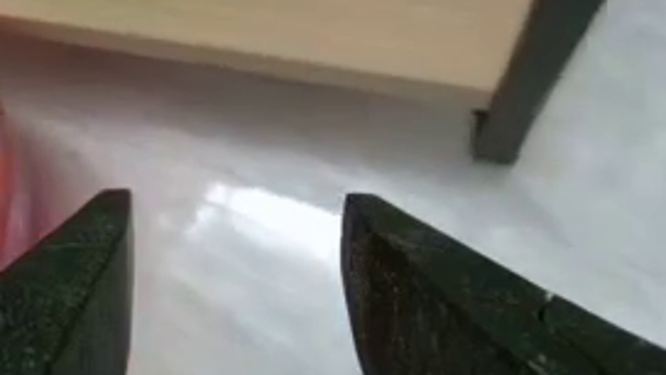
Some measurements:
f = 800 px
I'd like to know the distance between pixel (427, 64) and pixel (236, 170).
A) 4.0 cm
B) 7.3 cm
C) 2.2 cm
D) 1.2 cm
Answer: B
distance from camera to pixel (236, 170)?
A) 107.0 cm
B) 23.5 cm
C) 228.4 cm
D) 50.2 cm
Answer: B
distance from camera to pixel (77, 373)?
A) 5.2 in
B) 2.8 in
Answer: B
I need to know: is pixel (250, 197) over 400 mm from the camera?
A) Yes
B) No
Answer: B
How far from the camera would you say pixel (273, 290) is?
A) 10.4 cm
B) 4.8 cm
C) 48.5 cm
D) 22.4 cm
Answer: D
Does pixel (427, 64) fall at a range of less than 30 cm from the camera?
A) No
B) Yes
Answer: B
